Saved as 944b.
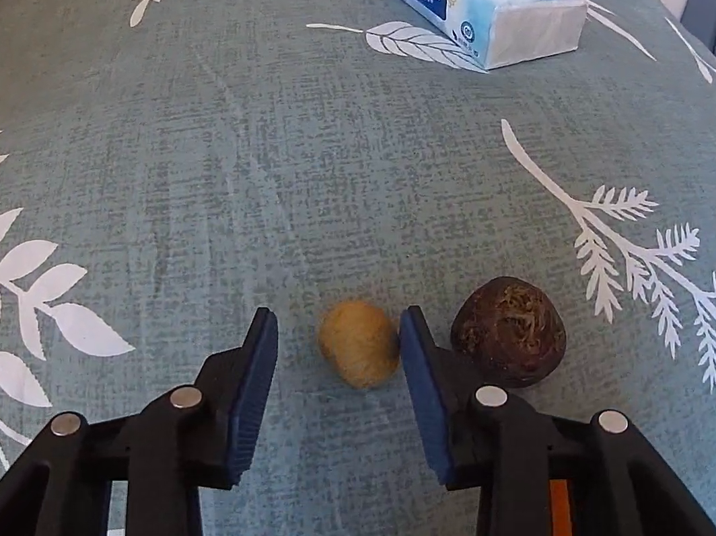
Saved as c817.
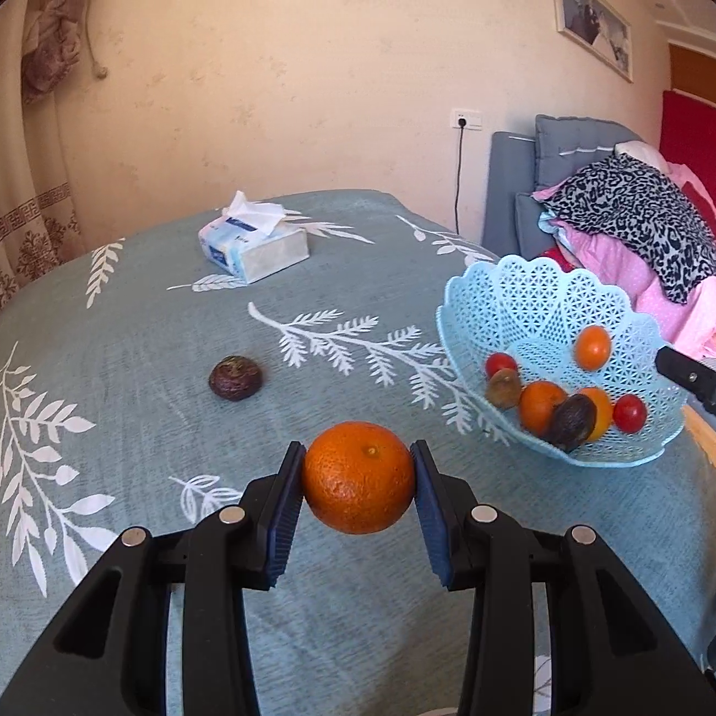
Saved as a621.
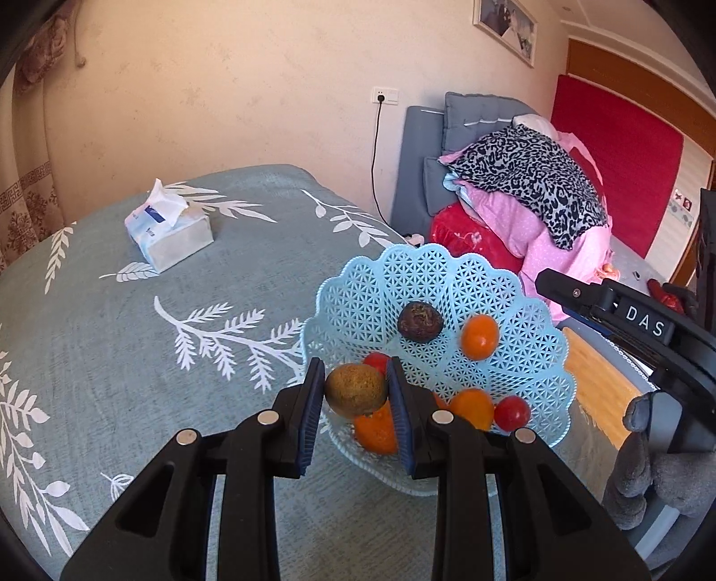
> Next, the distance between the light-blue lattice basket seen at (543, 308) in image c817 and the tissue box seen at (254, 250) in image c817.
About 30.5cm.
